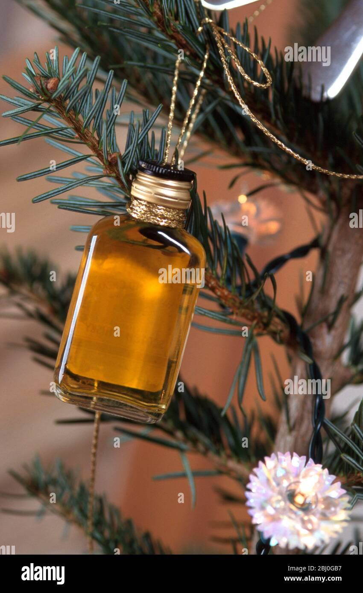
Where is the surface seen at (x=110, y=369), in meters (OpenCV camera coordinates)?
(-0.03, 0.03, 0.23)

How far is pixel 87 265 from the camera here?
0.23m

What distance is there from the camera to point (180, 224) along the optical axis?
0.23 meters

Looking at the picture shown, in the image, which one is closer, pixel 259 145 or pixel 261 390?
pixel 261 390

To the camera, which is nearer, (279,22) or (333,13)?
(333,13)

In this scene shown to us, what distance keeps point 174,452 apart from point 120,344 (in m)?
0.74

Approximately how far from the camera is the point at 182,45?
0.82 feet

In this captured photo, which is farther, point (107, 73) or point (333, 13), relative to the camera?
point (333, 13)

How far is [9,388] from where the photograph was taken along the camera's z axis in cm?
85

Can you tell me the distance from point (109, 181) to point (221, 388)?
68cm

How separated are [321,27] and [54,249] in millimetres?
547

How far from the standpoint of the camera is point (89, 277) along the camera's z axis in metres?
0.23

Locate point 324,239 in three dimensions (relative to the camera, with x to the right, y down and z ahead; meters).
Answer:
(0.09, -0.04, 0.33)

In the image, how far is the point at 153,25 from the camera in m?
0.24

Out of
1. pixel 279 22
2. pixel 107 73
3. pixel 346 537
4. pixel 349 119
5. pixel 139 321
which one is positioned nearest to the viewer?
pixel 139 321

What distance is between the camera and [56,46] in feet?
0.72

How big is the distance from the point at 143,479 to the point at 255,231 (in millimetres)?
670

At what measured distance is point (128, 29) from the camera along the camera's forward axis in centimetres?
25

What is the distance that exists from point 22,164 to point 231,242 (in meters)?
0.62

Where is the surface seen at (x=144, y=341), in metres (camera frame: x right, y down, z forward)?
(-0.02, 0.02, 0.23)

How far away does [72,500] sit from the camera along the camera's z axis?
400 millimetres

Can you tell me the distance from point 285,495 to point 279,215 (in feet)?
1.08

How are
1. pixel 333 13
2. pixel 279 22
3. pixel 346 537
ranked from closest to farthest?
pixel 333 13, pixel 346 537, pixel 279 22
